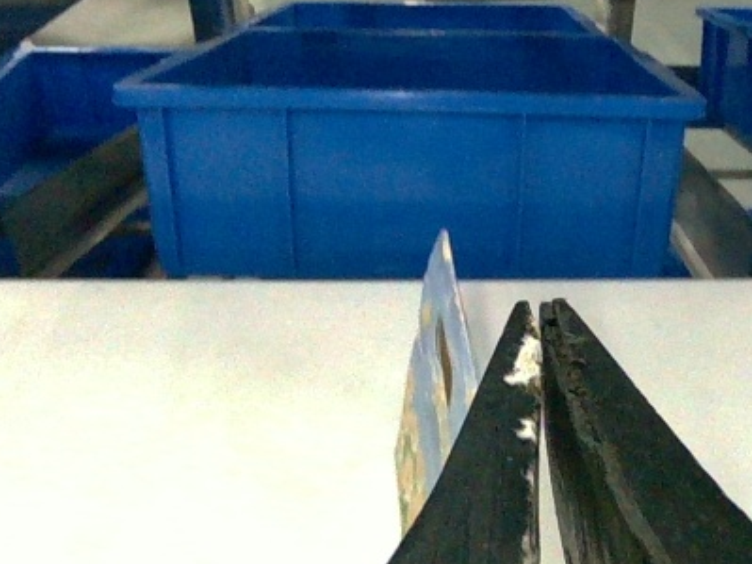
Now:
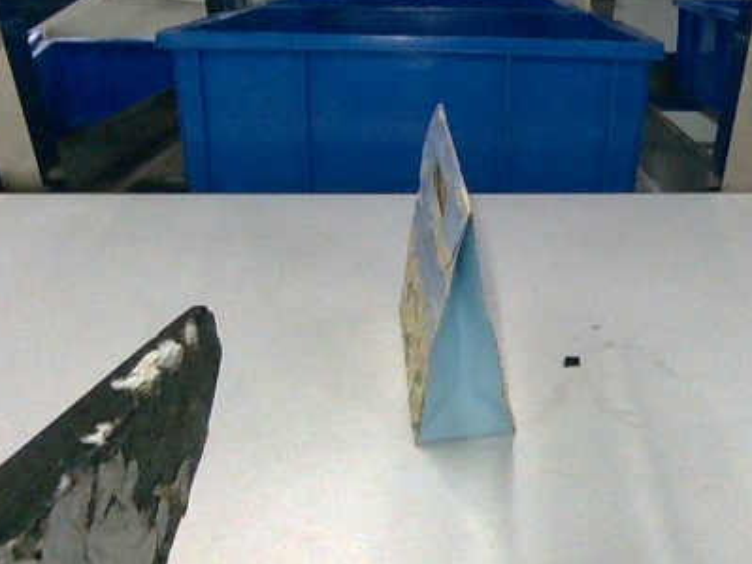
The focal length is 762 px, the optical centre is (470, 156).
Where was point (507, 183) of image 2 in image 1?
[521, 262]
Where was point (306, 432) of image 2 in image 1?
out of view
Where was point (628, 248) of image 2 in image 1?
[668, 357]
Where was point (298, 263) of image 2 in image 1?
[276, 381]
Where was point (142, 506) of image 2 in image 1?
on the gripper
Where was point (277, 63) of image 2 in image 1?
[256, 122]
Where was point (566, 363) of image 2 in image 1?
hidden
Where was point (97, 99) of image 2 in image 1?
[77, 112]
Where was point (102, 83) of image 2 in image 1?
[83, 96]
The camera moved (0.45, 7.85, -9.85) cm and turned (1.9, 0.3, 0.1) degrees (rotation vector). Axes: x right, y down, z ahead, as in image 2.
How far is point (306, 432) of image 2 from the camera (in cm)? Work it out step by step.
Same point in image 1: out of view, so can't triangulate
Depth ~ 42.4 cm
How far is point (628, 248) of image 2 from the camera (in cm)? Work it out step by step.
Same point in image 1: (668, 357)
Lens distortion: small
Corrected for the turn = (668, 357) rotated by (-1.9, -0.3, -0.1) degrees = (666, 384)
Parallax in y = 384 - 248 = 136 px
Pixels from centre = 384 - 156 = 228 px
Depth = (focal length * move down - pixels from centre * move ahead) / parallax = (762 * 7.85 - 228 * (-9.85)) / 136 = (5981.7 - (-2245.8)) / 136 = 8227.5 / 136 = 60.5 cm
